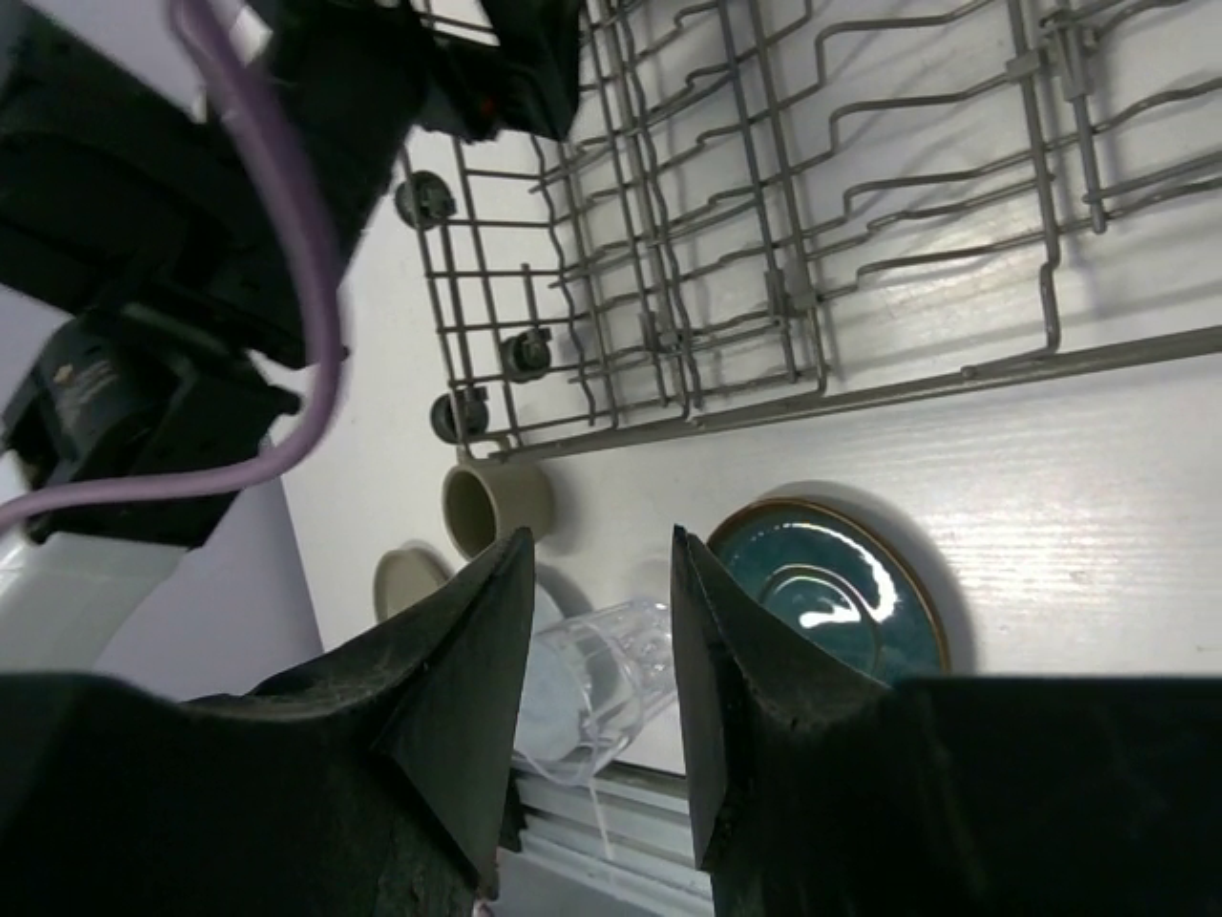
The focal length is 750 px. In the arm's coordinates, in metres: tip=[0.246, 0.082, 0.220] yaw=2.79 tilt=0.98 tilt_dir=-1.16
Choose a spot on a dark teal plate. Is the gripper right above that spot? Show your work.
Dark teal plate: pixel (795, 554)
Going straight down, the gripper lands at: (1004, 416)
Offset right in the picture ~ -0.087 m
Offset up in the picture ~ -0.079 m
Picture right, in the arm's axes = (cos(yaw), sin(yaw)) = (cos(2.79), sin(2.79)) = (-0.939, 0.344)
Picture up, in the arm's axes = (-sin(yaw), cos(yaw)) = (-0.344, -0.939)
Move = offset right * picture right + offset up * picture up = -0.087 * (-0.939, 0.344) + (-0.079) * (-0.344, -0.939) = (0.109, 0.044) m
Target = tip + move = (0.246, 0.082) + (0.109, 0.044) = (0.355, 0.126) m
Distance to move = sqrt(0.109**2 + 0.044**2) = 0.118 m
Lined up (within 0.02 m)? 0.118 >= 0.02, so no
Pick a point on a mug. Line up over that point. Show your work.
Mug: pixel (489, 501)
Going straight down, the gripper lands at: (1004, 416)
Offset right in the picture ~ -0.309 m
Offset up in the picture ~ -0.094 m
Picture right, in the arm's axes = (cos(yaw), sin(yaw)) = (cos(2.79), sin(2.79)) = (-0.939, 0.344)
Picture up, in the arm's axes = (-sin(yaw), cos(yaw)) = (-0.344, -0.939)
Move = offset right * picture right + offset up * picture up = -0.309 * (-0.939, 0.344) + (-0.094) * (-0.344, -0.939) = (0.322, -0.018) m
Target = tip + move = (0.246, 0.082) + (0.322, -0.018) = (0.568, 0.064) m
Distance to move = sqrt(0.322**2 + (-0.018)**2) = 0.323 m
Lined up before moving (within 0.02 m)? 0.323 >= 0.02, so no
